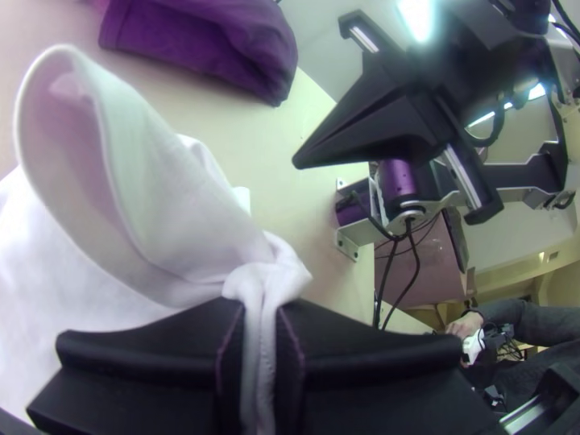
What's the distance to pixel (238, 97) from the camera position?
302 mm
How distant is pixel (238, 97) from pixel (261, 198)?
129 mm
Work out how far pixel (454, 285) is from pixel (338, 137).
900 mm
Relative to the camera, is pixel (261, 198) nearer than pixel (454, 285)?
Yes
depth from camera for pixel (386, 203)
323 mm
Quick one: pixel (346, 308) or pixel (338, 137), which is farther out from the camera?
Pixel (346, 308)
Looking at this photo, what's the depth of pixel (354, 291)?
354 mm
